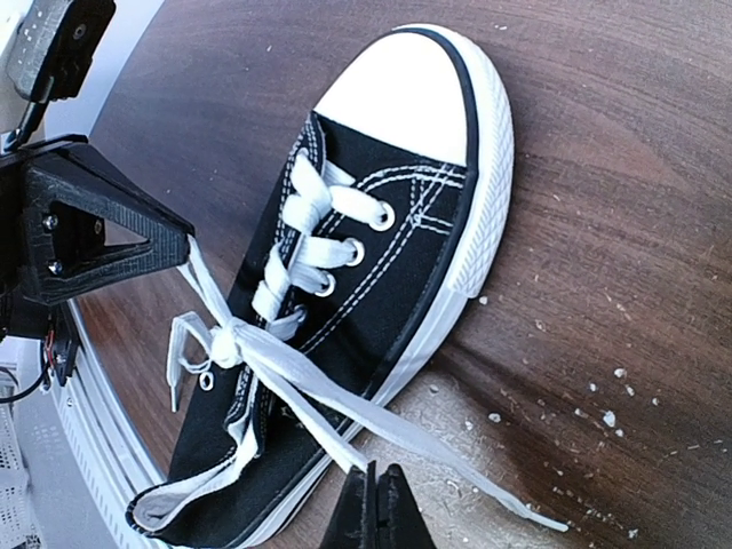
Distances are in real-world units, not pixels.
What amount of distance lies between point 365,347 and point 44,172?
141 millimetres

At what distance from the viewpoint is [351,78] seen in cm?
13.3

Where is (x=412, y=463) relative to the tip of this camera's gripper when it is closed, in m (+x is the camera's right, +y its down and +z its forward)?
(0.014, 0.018, 0.043)

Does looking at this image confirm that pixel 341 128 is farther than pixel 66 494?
No

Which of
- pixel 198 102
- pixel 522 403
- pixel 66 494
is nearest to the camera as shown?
pixel 522 403

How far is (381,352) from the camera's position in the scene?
12.1cm

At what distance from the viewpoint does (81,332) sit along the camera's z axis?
0.314m

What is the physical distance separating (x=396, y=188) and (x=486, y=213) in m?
0.029

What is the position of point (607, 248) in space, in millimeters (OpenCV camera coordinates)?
(80, -8, 115)

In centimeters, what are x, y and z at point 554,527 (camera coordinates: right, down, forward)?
(6.3, 8.9, 10.4)

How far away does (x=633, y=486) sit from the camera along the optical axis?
9.5 cm

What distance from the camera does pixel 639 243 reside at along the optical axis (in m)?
0.109

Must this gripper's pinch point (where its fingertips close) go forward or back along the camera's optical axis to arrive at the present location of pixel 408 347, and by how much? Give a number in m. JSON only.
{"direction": "forward", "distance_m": 0.029}

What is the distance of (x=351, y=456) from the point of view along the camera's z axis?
0.096m

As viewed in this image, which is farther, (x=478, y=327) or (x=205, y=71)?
(x=205, y=71)

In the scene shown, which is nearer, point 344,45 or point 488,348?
point 488,348

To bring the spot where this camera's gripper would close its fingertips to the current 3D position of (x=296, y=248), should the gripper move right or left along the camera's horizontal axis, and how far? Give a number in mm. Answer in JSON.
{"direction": "left", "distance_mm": 26}

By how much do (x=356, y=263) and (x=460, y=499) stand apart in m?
0.094

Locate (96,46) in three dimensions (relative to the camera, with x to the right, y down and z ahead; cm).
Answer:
(-12.1, -10.0, 12.1)

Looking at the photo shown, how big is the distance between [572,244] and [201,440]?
0.549ft

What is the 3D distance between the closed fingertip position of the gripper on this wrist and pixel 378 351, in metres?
0.042

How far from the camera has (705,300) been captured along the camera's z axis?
3.71 inches

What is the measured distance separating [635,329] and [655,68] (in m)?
0.104

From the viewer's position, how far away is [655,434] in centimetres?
9.5

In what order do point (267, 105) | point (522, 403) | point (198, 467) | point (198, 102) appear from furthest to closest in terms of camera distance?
point (198, 102) → point (267, 105) → point (198, 467) → point (522, 403)

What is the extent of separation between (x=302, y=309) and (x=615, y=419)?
115 millimetres

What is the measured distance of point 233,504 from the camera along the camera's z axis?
0.136 meters
